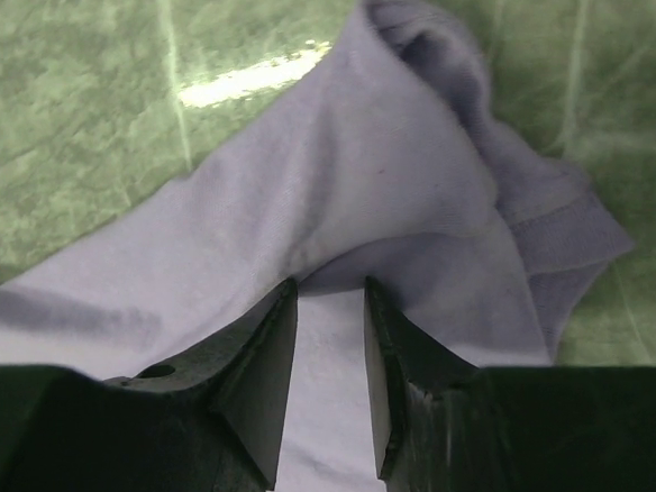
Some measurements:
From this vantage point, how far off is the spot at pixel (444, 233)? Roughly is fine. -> 13 cm
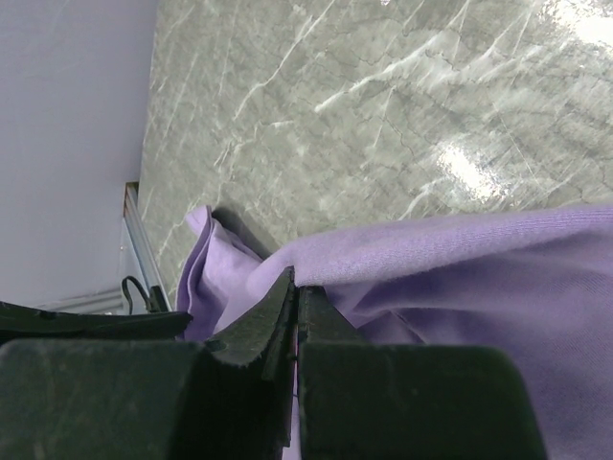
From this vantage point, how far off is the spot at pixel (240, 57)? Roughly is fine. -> 27 cm
